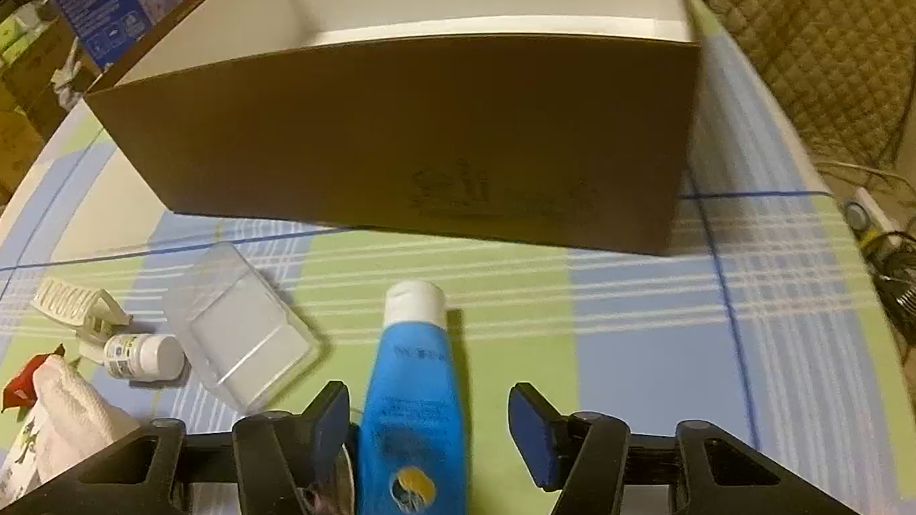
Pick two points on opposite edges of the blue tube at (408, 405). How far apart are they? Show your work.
Actual span ≈ 4.0 cm
Edge pixels: (363, 405), (465, 406)
Apparent span = √((465 − 363)² + (406 − 405)²) = 102 px
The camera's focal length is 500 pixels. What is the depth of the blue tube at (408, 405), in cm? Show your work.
Depth = focal length × actual span / apparent span = 500 × 4.0 / 102 = 19.6 cm
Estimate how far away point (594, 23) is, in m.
0.354
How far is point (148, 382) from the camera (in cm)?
25.7
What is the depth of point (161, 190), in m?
0.318
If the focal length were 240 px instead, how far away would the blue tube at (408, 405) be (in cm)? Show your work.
Depth = focal length × actual span / apparent span = 240 × 4.0 / 102 = 9.4 cm
